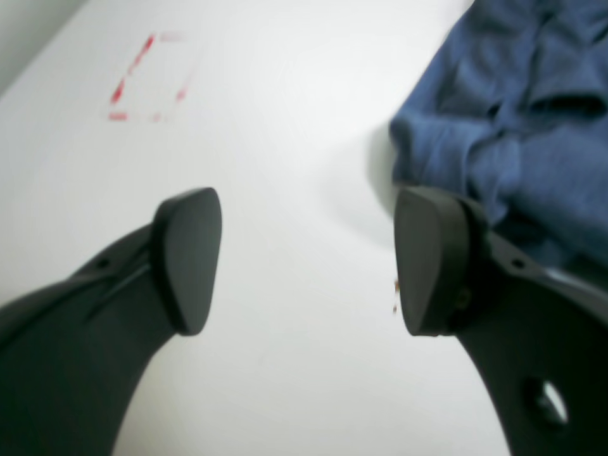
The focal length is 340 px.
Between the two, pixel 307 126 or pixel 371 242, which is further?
pixel 307 126

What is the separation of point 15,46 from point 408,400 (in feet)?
2.160

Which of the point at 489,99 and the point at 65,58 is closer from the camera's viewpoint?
the point at 489,99

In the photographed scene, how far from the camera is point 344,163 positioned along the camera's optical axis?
0.938ft

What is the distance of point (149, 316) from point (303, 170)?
0.723ft

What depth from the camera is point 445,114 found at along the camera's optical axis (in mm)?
279

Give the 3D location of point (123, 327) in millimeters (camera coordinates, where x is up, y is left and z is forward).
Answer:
(-21, 38, 74)

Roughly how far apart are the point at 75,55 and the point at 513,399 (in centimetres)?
59.6

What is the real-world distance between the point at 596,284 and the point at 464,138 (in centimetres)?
11.9

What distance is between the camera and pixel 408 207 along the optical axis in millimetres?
97

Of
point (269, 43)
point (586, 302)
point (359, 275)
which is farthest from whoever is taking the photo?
point (269, 43)

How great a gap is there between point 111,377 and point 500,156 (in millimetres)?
211

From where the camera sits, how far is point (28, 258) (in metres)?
0.279

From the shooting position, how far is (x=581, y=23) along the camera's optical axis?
0.319 metres

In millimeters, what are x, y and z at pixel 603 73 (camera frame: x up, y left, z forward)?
(130, -252, 278)

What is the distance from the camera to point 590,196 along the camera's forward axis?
19.1cm

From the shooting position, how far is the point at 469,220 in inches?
3.11

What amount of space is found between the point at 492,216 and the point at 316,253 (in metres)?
0.114

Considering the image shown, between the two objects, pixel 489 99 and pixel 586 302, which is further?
pixel 489 99

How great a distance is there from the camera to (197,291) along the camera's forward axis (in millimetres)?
96

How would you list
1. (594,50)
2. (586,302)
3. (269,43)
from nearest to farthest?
(586,302), (594,50), (269,43)

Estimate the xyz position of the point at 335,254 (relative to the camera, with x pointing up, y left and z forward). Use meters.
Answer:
(-0.019, -0.022, 0.240)

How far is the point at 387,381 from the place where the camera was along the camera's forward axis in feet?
0.627
